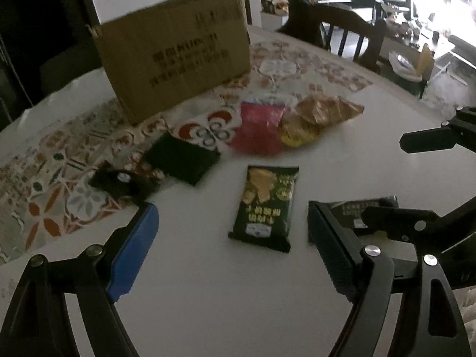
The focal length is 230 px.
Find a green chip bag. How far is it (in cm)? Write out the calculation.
Pixel: (267, 204)
Endpoints: (239, 204), (291, 209)
Size in the image = sqrt((291 - 239)^2 + (209 - 204)^2) = 52 px
Actual size ≈ 4.5 cm
Distance from the camera = focal length * actual size / size in the image = 230 * 4.5 / 52 = 19.9 cm
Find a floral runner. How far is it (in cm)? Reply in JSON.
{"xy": [53, 160], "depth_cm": 29.5}
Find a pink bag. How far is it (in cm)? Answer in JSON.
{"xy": [260, 126], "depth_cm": 24.7}
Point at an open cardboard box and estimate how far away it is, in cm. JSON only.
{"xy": [174, 58], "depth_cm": 29.4}
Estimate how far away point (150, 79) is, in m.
0.293
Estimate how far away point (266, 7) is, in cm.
216.6
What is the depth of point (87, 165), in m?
0.273
